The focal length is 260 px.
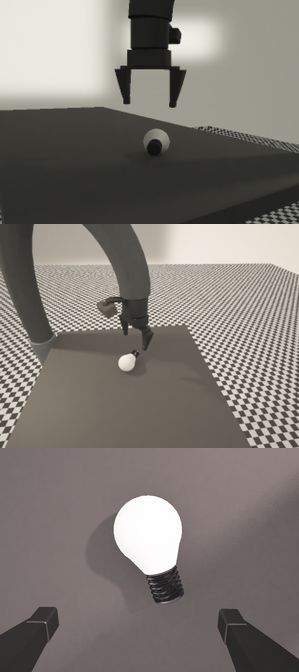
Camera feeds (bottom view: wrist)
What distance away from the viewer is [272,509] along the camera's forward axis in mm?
212

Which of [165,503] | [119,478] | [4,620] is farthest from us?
[4,620]

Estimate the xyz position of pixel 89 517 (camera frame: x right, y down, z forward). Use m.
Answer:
(-0.051, -0.035, 0.217)

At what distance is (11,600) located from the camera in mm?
241

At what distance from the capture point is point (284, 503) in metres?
0.210

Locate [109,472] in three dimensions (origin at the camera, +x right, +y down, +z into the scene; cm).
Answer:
(-3.2, -7.0, 20.7)

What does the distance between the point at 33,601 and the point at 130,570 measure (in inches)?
3.83

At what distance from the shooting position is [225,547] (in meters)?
0.222

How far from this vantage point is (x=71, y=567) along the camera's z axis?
0.230 m

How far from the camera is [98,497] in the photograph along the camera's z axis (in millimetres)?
213

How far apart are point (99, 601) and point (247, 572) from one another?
13.6 centimetres

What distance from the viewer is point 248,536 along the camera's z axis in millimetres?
219

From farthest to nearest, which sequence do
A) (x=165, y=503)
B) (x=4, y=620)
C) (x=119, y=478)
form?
(x=4, y=620)
(x=119, y=478)
(x=165, y=503)

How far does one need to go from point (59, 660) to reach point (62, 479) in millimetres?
174

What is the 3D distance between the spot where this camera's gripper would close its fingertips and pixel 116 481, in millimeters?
122

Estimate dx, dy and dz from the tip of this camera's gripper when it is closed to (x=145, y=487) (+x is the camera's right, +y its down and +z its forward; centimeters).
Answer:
(0.2, -8.9, 7.7)

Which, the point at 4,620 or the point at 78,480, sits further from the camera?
the point at 4,620

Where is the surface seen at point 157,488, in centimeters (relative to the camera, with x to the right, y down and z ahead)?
(0.7, -5.8, 20.9)

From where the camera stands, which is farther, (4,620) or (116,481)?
(4,620)

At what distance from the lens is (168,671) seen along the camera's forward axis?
0.848 ft

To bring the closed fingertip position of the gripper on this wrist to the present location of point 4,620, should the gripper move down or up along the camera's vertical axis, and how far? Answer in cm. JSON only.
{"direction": "down", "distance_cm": 2.8}

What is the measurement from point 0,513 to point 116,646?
159 millimetres

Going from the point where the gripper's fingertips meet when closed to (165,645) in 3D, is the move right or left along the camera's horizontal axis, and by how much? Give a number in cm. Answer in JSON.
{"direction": "right", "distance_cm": 2.1}

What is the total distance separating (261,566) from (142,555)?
0.113m

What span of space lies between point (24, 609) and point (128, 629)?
9.9cm

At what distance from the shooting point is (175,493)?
8.27 inches

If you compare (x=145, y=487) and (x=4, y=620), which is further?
(x=4, y=620)
